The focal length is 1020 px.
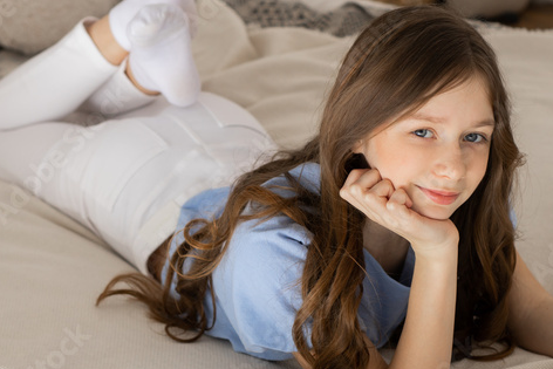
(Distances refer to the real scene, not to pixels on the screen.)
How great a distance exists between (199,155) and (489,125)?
530 mm

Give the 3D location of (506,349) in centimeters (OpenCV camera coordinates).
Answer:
(28, 20, 124)

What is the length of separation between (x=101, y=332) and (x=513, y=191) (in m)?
0.56

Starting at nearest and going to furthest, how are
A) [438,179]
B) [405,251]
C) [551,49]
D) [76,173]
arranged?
[438,179], [405,251], [76,173], [551,49]

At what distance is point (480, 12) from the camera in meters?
2.89

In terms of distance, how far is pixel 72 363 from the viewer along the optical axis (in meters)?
1.22

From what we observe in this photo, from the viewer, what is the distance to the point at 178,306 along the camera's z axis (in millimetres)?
1307

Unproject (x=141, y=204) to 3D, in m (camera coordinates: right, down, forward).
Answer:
(-0.19, 0.03, 1.43)

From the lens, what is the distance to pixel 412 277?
117cm

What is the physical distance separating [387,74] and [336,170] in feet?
0.44

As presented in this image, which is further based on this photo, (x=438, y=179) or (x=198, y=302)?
(x=198, y=302)

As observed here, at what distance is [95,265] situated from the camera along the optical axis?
1427 millimetres

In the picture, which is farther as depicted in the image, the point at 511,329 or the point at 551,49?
the point at 551,49

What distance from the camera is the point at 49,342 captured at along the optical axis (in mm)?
1248

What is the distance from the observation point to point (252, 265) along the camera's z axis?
1.13m

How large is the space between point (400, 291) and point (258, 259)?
0.63 feet

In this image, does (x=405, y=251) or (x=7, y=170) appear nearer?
(x=405, y=251)

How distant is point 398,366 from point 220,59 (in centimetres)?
99

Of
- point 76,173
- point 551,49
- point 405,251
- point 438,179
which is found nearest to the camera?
point 438,179

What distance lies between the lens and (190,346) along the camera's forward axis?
49.5 inches

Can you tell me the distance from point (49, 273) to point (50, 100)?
356 millimetres

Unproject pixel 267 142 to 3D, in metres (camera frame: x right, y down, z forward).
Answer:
(-0.01, -0.06, 1.56)

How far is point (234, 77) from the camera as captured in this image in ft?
6.05
